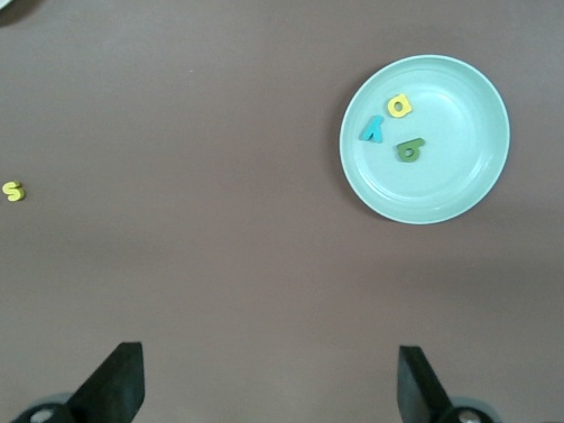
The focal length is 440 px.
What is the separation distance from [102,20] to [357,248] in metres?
0.419

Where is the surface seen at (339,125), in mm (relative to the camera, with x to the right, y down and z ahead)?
(70, -106, 527)

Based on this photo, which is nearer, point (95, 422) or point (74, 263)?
point (95, 422)

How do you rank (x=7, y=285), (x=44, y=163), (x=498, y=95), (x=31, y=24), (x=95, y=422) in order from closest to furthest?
1. (x=95, y=422)
2. (x=498, y=95)
3. (x=31, y=24)
4. (x=44, y=163)
5. (x=7, y=285)

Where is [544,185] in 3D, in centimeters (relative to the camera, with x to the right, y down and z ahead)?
(33.0, -3.2, 52.6)

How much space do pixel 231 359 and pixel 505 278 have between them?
0.392m

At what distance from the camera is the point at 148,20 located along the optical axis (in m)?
0.512

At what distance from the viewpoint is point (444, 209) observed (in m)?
0.525

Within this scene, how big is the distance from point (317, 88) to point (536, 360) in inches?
18.84

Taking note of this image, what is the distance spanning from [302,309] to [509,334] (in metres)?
0.287

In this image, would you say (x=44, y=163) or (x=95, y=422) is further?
(x=44, y=163)

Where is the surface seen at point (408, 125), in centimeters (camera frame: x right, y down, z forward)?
(15.4, -10.5, 51.6)

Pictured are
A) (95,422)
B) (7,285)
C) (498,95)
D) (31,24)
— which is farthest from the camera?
(7,285)

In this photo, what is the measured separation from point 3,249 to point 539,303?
2.391ft

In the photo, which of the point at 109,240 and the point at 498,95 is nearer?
the point at 498,95

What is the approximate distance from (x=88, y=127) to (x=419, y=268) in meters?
0.463

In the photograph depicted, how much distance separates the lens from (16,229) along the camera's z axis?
597mm

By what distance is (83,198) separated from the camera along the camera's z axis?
1.894 feet

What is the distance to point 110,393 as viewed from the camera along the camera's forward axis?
12.8cm

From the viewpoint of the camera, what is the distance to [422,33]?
1.613 ft

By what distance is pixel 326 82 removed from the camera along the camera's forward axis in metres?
0.515

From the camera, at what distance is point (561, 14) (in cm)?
47.4

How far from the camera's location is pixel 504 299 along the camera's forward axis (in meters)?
0.569
